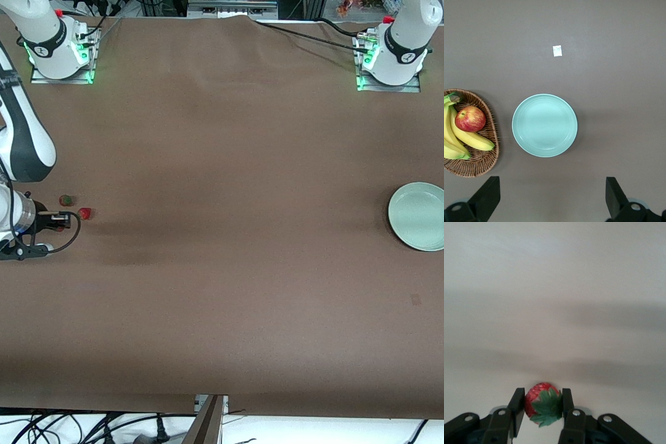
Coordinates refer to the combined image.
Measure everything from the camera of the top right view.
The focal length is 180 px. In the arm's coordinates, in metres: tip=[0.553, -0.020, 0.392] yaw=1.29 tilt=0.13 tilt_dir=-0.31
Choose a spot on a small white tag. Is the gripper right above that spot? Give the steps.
Small white tag: pixel (557, 51)
Spot straight below the gripper: (561, 105)
Gap right in the picture ~ -0.010 m
Gap up in the picture ~ 0.157 m
Picture right, in the arm's axes = (cos(yaw), sin(yaw)) = (cos(1.29), sin(1.29)) = (0.277, 0.961)
Picture up, in the arm's axes = (-sin(yaw), cos(yaw)) = (-0.961, 0.277)
Move = gap right * picture right + gap up * picture up = -0.010 * (0.277, 0.961) + 0.157 * (-0.961, 0.277) = (-0.154, 0.034) m
Goal = tip + move = (0.553, -0.020) + (-0.154, 0.034) = (0.399, 0.014) m
Distance to move = sqrt((-0.154)**2 + 0.034**2) = 0.158 m
Lined up (within 0.02 m)? 0.158 >= 0.02, so no
